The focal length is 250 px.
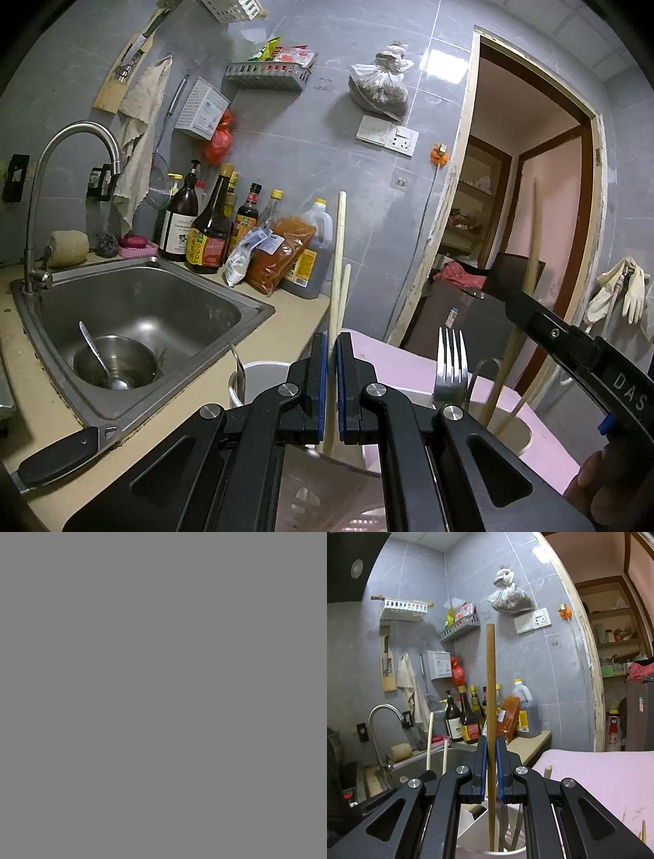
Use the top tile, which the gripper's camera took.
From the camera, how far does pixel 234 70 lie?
0.553m

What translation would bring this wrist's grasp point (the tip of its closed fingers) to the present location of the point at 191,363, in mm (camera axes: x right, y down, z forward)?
(-163, 69, 124)

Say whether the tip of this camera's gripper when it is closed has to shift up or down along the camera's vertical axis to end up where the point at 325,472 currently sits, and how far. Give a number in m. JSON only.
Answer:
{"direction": "down", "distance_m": 0.057}

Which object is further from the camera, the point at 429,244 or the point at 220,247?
the point at 429,244

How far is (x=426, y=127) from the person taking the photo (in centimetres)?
61.8

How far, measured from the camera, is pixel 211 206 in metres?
0.538

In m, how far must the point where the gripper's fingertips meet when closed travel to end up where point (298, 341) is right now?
0.294

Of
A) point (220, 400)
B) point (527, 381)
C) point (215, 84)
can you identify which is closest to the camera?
point (220, 400)

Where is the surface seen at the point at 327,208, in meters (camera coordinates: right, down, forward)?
(-0.004, -0.192, 0.697)

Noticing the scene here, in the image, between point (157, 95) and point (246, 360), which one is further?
point (157, 95)

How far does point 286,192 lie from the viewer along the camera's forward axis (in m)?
0.706

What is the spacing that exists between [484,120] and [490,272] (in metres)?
1.347

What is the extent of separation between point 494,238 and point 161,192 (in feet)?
7.070

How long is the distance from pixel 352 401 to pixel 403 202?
2.210 ft

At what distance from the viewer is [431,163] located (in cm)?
63.7

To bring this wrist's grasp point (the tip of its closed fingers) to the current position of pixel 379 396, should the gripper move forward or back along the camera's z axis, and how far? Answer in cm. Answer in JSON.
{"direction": "back", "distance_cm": 5.7}

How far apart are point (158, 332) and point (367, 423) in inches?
22.85

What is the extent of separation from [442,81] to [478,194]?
1.515m

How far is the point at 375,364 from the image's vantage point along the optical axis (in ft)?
1.322

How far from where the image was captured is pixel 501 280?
1.316 metres

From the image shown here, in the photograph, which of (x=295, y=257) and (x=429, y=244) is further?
(x=429, y=244)

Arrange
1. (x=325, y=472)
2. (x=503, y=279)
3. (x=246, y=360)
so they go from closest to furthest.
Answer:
(x=325, y=472)
(x=246, y=360)
(x=503, y=279)

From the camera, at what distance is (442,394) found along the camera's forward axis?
0.139 metres

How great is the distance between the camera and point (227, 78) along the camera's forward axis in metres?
0.583

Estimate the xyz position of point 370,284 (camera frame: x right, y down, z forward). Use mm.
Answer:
(119, 24, 716)

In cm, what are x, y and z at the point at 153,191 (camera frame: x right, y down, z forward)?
(-46.0, -22.3, 51.8)

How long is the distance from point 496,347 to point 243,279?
123.0 centimetres
